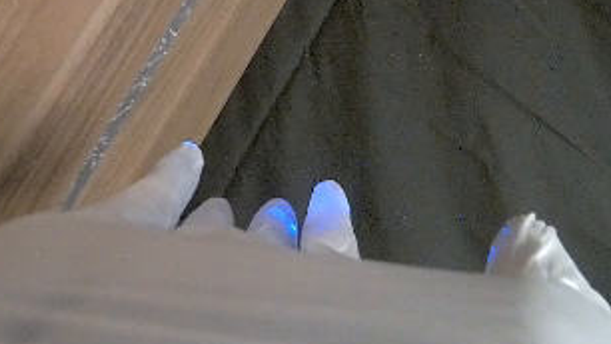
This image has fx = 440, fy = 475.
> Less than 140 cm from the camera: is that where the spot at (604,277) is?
Yes
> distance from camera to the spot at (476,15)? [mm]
About 597 mm
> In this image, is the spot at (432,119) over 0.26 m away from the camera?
Yes
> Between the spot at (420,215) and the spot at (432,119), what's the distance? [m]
About 0.116 m
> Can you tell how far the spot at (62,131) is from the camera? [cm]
About 22.5 cm
